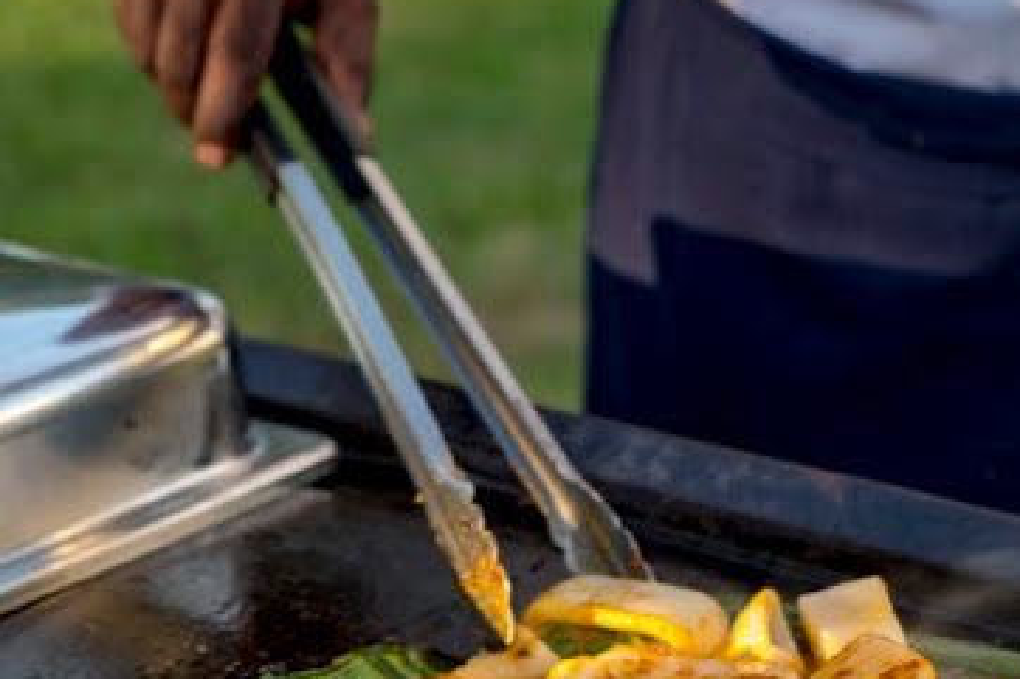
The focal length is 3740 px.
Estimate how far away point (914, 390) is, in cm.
155.9
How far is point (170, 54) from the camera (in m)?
1.489
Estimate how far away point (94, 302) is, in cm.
141.9
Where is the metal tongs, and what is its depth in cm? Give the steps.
Pixel: (443, 325)
Endpoints: (280, 38), (567, 567)
Size in pixels = √((567 − 280)² + (567 − 38)²) = 602 px
Actual size ≈ 22.1 cm
Distance = focal length × actual size ÷ size in pixels = 3740 × 22.1 ÷ 602 = 137.3 cm
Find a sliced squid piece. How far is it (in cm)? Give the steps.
Pixel: (635, 612)
Endpoints: (536, 598), (728, 624)
Size in pixels = √((728 − 536)² + (624 − 598)²) = 194 px
Actual size ≈ 6.4 cm
Distance = focal length × actual size ÷ size in pixels = 3740 × 6.4 ÷ 194 = 123.4 cm
